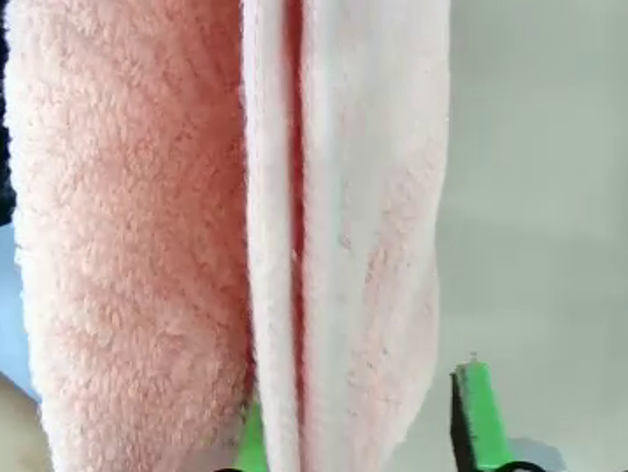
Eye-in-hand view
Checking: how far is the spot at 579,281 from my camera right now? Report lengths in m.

0.503 m.

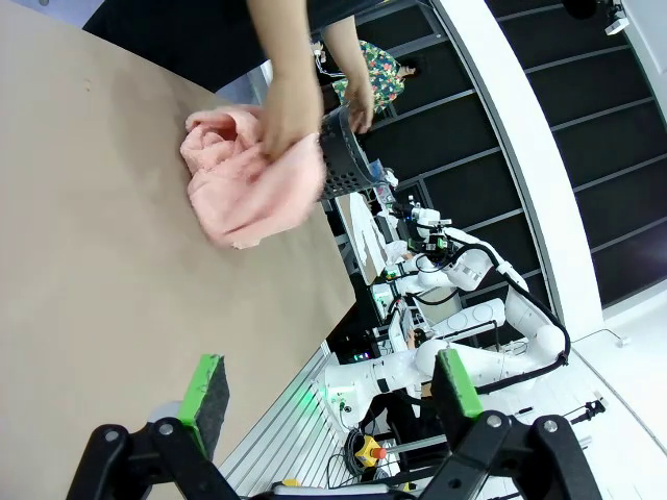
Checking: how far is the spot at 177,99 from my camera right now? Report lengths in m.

0.580 m.

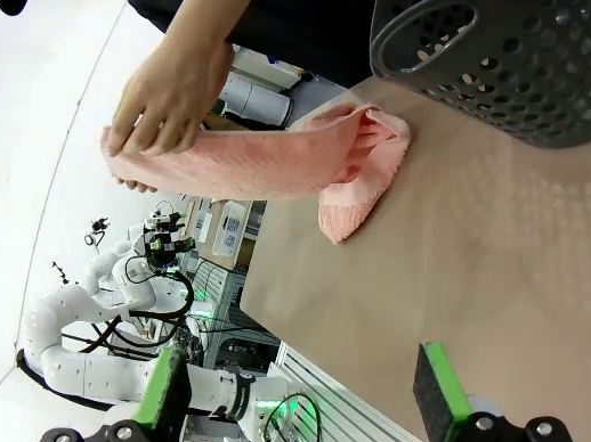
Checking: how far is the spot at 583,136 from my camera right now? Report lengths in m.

0.321 m.

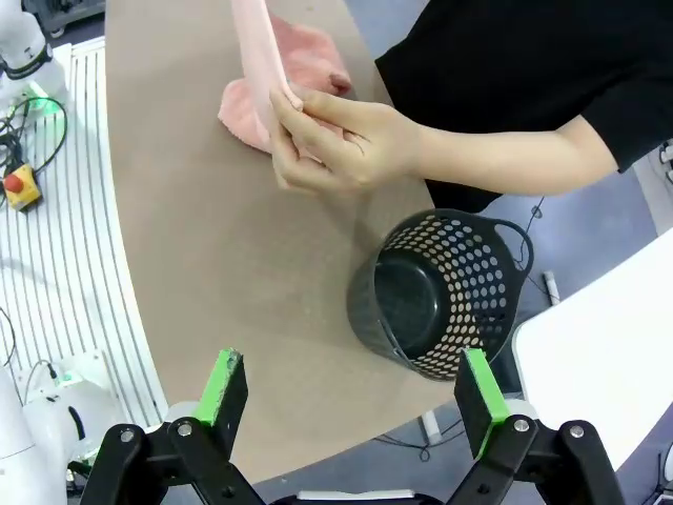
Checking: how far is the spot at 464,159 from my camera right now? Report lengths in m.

0.394 m.

